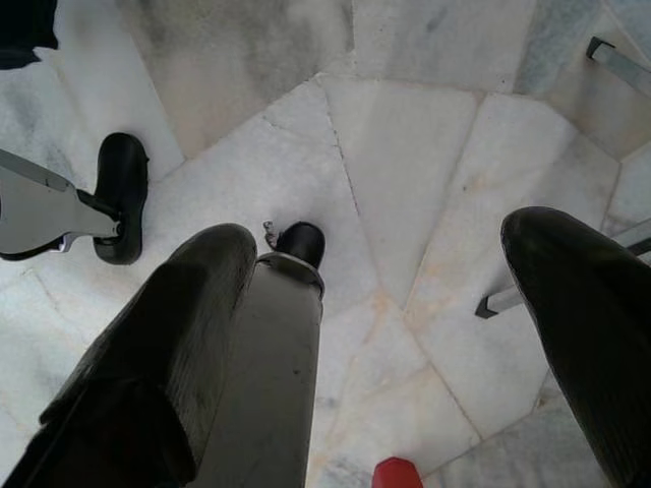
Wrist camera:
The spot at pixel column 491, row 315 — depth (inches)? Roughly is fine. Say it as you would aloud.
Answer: Twenty-six inches.
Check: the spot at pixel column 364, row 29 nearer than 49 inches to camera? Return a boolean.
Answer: True
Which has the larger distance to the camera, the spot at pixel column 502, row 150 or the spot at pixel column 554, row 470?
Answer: The spot at pixel column 554, row 470.
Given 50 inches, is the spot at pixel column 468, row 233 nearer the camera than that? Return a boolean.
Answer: True
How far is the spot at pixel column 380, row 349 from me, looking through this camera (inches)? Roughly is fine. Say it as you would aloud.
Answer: Twenty-six inches.
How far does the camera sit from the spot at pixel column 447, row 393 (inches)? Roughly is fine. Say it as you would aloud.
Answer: Twenty-seven inches.
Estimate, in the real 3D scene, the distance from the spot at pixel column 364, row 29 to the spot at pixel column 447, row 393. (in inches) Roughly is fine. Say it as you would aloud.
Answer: Twenty-three inches.
